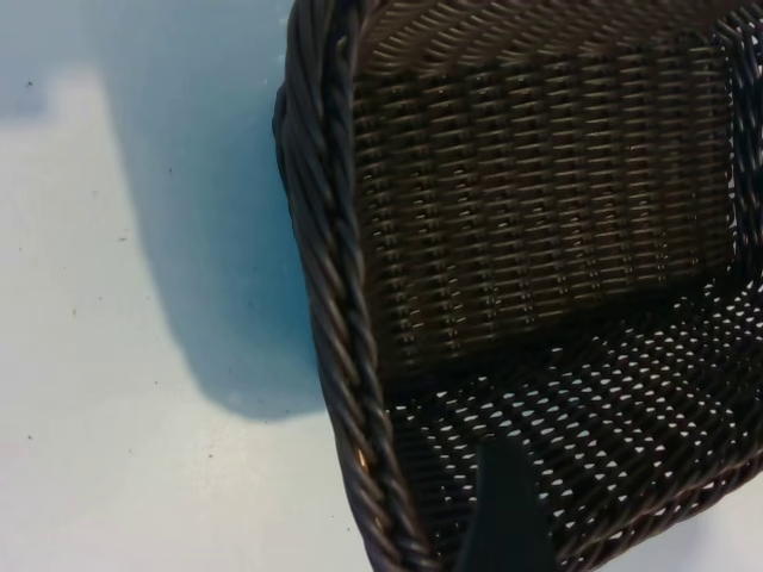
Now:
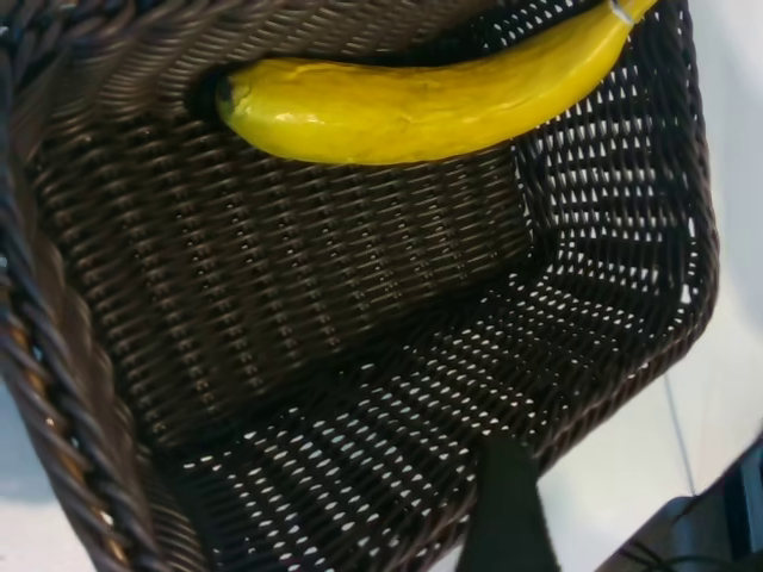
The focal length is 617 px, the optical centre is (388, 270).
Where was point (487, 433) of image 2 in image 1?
[684, 434]
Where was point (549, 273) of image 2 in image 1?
[748, 289]
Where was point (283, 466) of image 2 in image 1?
[473, 428]
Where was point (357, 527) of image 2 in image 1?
[551, 498]
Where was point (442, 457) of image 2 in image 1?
[638, 449]
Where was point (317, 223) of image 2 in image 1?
[534, 200]
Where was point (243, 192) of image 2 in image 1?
[474, 159]
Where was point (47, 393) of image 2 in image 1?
[338, 305]
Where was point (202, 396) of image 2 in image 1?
[406, 348]
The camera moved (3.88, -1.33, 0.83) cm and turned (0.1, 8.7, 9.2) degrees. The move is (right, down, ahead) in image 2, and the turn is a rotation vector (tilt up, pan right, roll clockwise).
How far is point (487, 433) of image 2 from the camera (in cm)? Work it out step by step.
Match in image 1: (684, 434)
Lens distortion: small
Corrected for the turn = (684, 434) rotated by (-0.1, -8.7, -9.2) degrees = (597, 386)
Disparity in x = 597 − 487 = 110 px
Pixels from centre = 597 − 388 = 209 px
Depth = (focal length × move right − pixels from centre × move ahead) ÷ disparity = (617 × 3.88 − 209 × 0.83) ÷ 110 = (2393.96 − 173.47) ÷ 110 = 2220.49 ÷ 110 = 20.2 cm
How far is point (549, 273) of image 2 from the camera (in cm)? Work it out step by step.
Match in image 1: (748, 289)
Lens distortion: small
Corrected for the turn = (748, 289) rotated by (-0.1, -8.7, -9.2) degrees = (631, 242)
Disparity in x = 631 − 549 = 82 px
Pixels from centre = 631 − 388 = 243 px
Depth = (focal length × move right − pixels from centre × move ahead) ÷ disparity = (617 × 3.88 − 243 × 0.83) ÷ 82 = (2393.96 − 201.69) ÷ 82 = 2192.27 ÷ 82 = 26.7 cm
